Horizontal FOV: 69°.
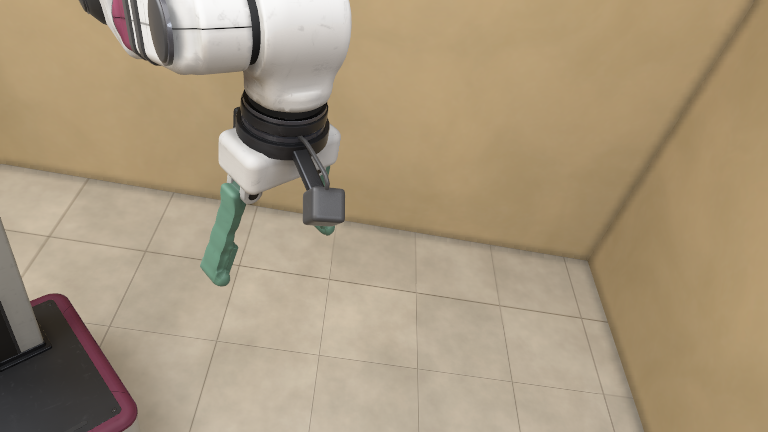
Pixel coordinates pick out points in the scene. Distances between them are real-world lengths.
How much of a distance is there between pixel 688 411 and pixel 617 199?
0.765m

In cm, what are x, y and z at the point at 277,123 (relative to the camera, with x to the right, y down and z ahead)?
(-7.4, -6.4, 39.1)

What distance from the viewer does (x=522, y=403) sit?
1.683m

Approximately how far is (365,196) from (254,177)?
163.0 centimetres

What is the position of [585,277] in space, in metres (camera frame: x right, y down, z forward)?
(0.770, 0.235, 2.149)

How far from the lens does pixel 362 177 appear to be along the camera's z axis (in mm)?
1977

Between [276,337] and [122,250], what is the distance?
590mm

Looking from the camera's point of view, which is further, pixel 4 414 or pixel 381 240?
pixel 381 240

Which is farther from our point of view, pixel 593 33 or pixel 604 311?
pixel 604 311

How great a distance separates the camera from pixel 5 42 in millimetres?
1674

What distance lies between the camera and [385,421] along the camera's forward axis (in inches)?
61.15

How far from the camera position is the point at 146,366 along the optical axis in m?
1.533

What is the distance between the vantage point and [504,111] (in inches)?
70.23

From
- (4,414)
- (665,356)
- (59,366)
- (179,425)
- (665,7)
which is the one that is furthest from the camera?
(665,356)

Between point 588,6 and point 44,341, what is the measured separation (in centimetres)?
160.4

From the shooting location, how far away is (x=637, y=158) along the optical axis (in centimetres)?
189.0

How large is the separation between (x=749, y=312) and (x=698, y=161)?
488 mm

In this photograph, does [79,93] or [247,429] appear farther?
[79,93]

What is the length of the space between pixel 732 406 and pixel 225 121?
1.641 m

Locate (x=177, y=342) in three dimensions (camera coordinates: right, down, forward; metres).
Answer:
(-0.589, 0.361, 1.604)

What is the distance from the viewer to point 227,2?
32.4 cm

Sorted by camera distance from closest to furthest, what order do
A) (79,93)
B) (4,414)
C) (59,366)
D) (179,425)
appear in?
1. (4,414)
2. (59,366)
3. (179,425)
4. (79,93)

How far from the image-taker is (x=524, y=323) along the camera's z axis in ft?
6.290
